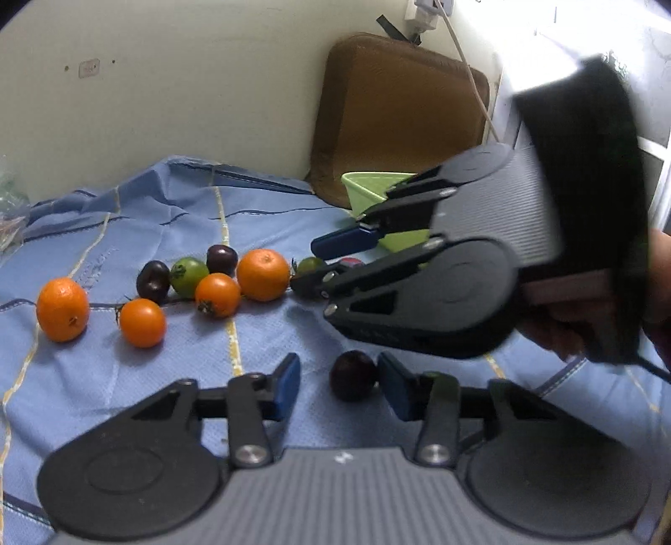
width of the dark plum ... 2.3 cm
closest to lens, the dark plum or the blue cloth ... the dark plum
